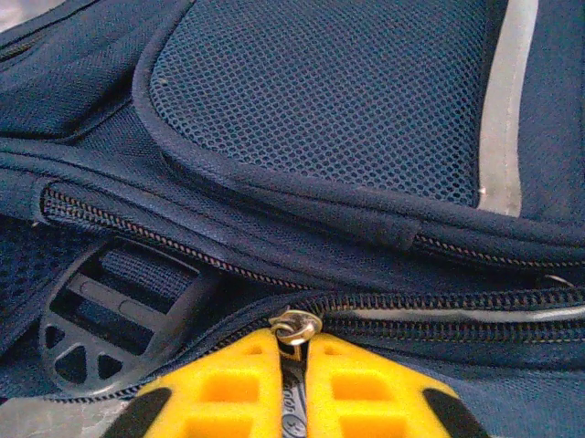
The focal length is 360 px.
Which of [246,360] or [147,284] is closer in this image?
[246,360]

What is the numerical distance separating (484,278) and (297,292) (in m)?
0.046

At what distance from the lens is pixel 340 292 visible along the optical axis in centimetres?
8.9

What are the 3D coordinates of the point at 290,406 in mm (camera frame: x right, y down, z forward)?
(-1, 46, 86)

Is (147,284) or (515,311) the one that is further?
(147,284)

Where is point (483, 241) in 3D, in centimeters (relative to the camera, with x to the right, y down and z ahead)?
(4.1, 0.6, 7.8)

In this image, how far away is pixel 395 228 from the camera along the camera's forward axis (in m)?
0.080

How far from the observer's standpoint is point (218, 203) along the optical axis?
9.4 cm

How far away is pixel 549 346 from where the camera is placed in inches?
2.97

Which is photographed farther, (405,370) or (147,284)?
(147,284)

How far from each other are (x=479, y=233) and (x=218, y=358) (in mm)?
62

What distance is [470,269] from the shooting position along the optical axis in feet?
0.274

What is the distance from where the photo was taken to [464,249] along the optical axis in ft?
0.260

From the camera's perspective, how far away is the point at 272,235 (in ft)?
0.303

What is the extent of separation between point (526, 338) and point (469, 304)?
1.5 cm

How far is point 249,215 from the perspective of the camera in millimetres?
93

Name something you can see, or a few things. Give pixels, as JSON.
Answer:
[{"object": "bag", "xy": [320, 119]}, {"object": "black plastic strap buckle", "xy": [101, 319]}]

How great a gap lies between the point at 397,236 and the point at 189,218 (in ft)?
0.170
